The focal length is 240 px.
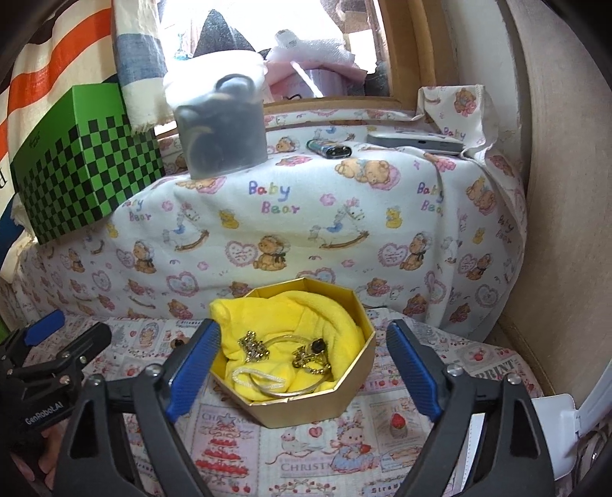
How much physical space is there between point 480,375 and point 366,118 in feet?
0.972

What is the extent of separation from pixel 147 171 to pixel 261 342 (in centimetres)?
22.6

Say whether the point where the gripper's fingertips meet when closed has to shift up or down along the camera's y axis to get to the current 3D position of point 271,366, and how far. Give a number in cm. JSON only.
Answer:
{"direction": "down", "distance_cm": 3.8}

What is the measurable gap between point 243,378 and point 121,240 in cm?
17.6

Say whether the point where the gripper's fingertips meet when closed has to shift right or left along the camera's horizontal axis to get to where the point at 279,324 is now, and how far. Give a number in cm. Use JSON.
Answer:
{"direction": "left", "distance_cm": 2.3}

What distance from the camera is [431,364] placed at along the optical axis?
7.2 cm

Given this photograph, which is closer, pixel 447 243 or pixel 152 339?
pixel 447 243

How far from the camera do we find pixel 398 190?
16.5cm

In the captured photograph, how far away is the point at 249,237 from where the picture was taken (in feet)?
0.615

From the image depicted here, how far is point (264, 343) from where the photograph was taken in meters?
0.179

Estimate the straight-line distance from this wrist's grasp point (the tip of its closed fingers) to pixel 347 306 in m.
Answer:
0.069

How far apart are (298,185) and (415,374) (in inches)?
5.41

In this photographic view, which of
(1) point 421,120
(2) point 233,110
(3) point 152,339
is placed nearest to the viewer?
(2) point 233,110

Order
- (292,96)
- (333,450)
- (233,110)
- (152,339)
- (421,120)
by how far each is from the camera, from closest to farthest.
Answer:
(333,450)
(233,110)
(152,339)
(421,120)
(292,96)

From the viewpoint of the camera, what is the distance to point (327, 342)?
167 millimetres

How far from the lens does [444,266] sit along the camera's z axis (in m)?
0.181

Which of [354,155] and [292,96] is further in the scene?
[292,96]

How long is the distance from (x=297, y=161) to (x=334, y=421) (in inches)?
7.56

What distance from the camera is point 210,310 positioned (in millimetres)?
159

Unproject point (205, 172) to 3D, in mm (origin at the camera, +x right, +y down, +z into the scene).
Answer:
(-82, -71, 175)

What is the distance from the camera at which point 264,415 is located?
117mm

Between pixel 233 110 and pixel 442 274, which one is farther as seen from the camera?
pixel 442 274

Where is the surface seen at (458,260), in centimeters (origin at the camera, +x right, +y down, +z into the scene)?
(15.6, 0.2, 20.2)

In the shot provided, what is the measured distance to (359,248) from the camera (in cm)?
19.0

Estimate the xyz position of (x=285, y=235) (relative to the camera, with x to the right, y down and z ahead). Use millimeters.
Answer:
(-15, -18, 185)

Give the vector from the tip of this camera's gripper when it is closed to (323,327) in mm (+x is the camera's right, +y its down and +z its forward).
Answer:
(14, 19, 52)

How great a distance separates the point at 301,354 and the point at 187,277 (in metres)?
0.130
